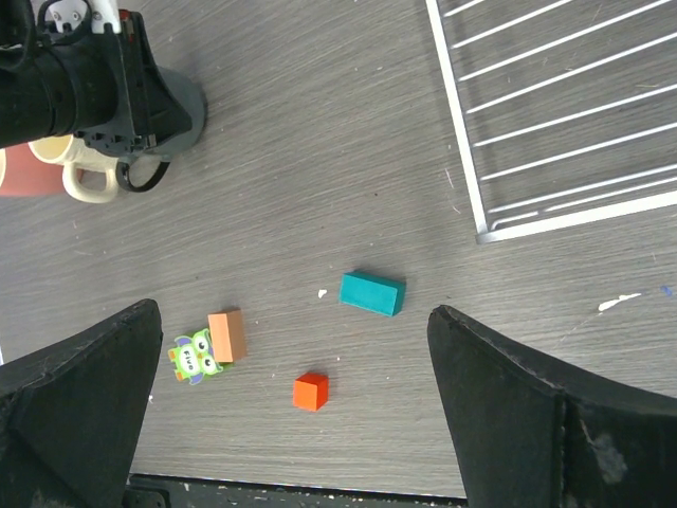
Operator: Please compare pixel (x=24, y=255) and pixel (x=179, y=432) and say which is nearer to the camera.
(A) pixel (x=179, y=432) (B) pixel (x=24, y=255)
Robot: A
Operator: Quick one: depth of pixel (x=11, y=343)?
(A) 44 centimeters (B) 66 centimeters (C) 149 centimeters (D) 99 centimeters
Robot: B
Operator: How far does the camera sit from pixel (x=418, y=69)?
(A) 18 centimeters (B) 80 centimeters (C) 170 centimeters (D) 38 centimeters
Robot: D
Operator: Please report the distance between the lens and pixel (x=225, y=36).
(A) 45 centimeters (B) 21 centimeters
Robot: A
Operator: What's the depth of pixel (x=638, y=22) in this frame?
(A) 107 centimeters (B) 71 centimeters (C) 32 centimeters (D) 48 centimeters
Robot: C
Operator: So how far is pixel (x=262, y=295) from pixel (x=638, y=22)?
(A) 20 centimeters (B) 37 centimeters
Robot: B
